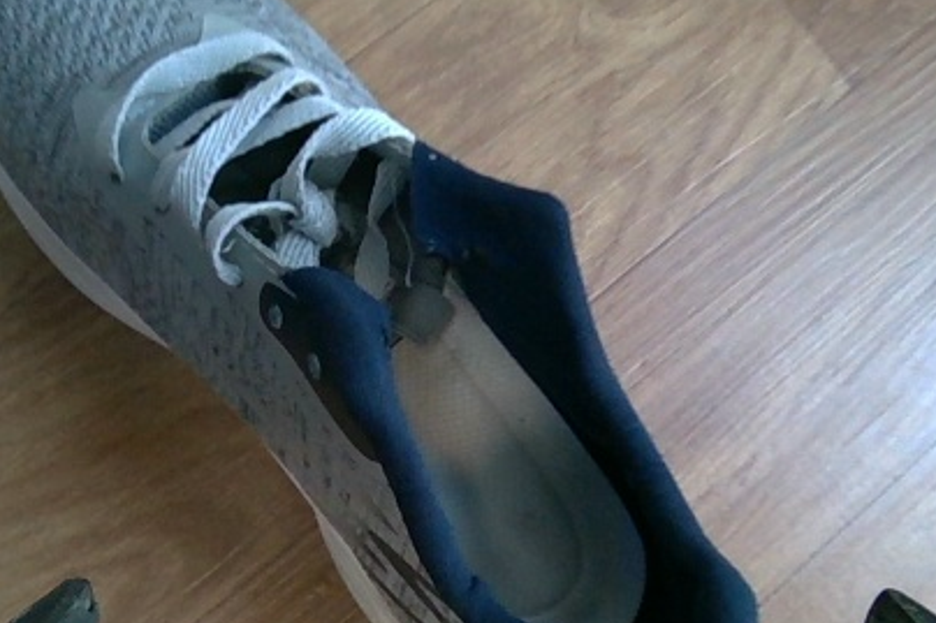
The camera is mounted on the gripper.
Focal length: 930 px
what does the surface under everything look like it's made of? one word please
wood
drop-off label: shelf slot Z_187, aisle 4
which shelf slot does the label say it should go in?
the label says shelf slot Z_187.
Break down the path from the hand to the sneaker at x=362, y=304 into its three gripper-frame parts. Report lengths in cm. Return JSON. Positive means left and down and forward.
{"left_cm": 2, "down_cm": 0, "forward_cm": 8}
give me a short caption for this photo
grey lace-up sneaker from above
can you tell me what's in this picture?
a grey sneaker with pale laces and a dark blue lining sits on a brown wood-grain surface, with the dark tips of a gripper just showing at the bottom corners.
